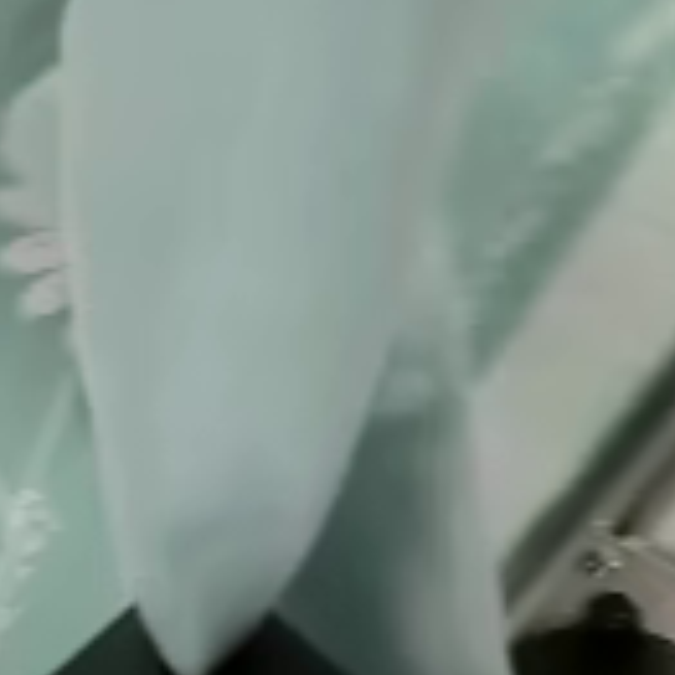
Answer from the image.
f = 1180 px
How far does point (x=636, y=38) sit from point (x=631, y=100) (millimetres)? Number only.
19
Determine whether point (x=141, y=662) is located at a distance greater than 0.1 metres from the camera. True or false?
true
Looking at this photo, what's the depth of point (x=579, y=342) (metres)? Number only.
0.425
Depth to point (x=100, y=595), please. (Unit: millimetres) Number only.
489
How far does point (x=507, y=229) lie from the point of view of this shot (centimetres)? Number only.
41.3
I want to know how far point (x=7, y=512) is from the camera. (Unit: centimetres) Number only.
48.1
